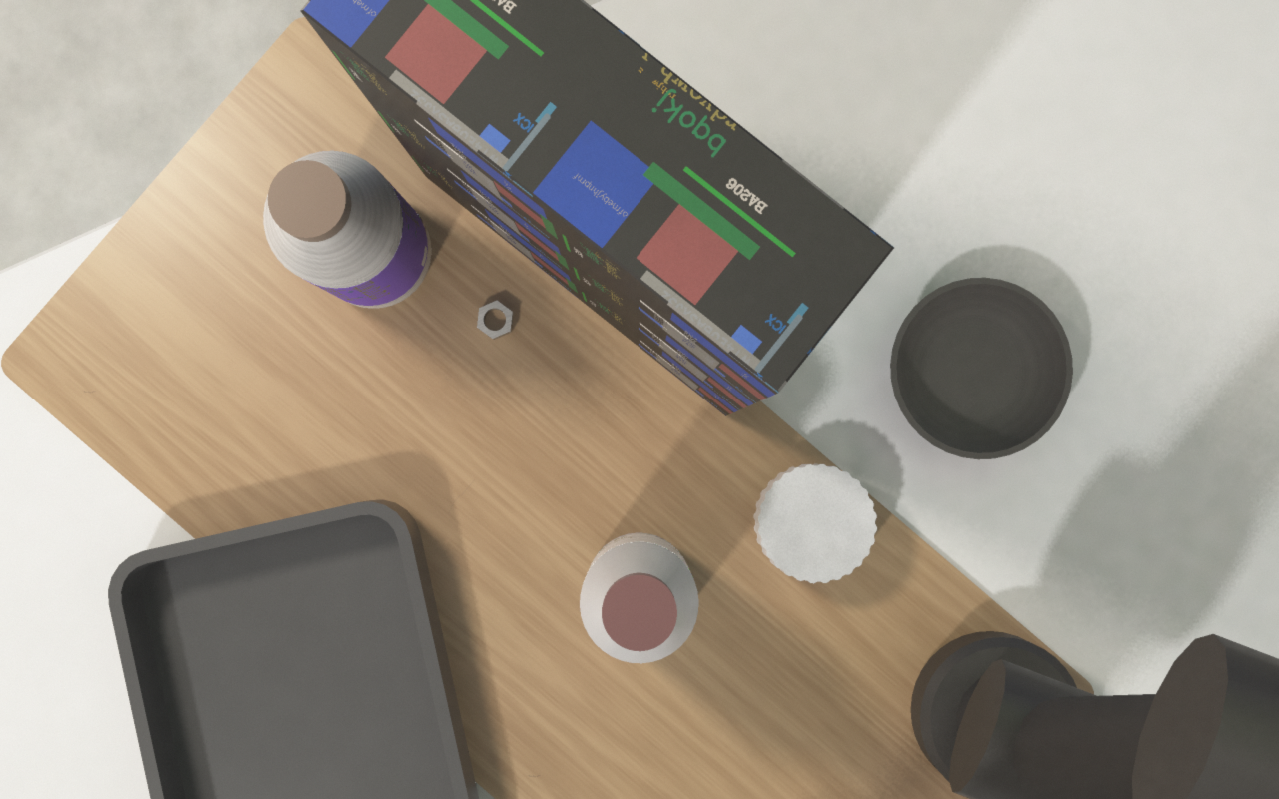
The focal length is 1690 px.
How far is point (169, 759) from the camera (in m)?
0.793
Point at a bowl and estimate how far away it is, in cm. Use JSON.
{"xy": [981, 368], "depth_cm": 81.4}
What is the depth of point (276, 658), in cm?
80.7
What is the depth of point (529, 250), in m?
0.752
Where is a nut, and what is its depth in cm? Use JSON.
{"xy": [490, 308], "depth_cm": 80.7}
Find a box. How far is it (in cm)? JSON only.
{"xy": [613, 180], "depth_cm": 50.9}
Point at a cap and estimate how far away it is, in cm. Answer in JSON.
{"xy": [815, 522], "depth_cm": 78.4}
